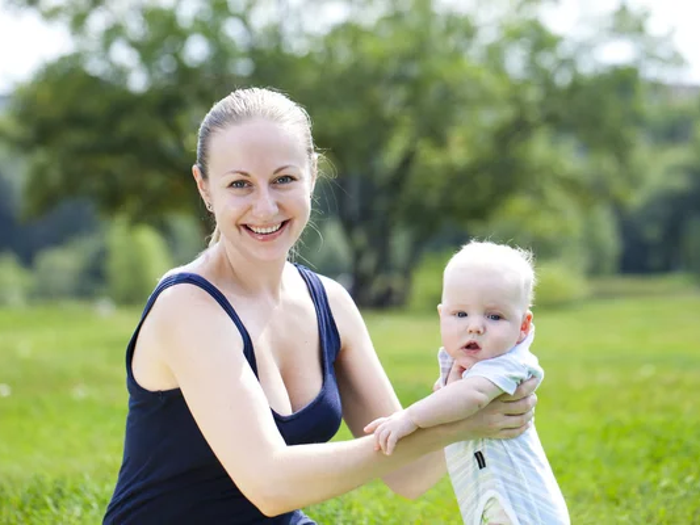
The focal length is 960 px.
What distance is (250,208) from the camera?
256 cm

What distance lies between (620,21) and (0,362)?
790 inches

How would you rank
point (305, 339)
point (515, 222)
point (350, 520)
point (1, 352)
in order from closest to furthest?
point (305, 339) → point (350, 520) → point (1, 352) → point (515, 222)

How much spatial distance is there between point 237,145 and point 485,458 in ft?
3.44

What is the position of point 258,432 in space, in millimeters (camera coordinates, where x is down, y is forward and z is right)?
(413, 2325, -223)

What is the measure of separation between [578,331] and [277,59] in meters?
10.1

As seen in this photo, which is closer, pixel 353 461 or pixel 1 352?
pixel 353 461

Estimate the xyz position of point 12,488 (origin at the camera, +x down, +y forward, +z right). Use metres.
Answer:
(1.05, 4.43, -1.57)

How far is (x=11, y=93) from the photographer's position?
2458cm

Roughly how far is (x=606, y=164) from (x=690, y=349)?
16.0m

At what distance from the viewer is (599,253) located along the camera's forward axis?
48.2 metres

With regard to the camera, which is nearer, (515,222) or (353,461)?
(353,461)

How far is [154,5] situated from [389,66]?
634 cm

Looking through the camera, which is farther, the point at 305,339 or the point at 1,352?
the point at 1,352

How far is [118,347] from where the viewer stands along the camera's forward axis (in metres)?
14.1

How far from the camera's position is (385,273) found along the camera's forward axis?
3022 centimetres

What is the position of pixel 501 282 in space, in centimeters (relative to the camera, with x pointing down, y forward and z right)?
(5, 252, 40)

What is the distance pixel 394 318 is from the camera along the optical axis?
68.5ft

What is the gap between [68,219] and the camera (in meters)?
70.8

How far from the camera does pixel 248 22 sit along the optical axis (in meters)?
24.4

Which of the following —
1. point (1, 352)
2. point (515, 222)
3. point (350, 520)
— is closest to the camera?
point (350, 520)

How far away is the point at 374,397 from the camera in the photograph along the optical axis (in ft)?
9.91

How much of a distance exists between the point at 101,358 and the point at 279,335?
9918 mm
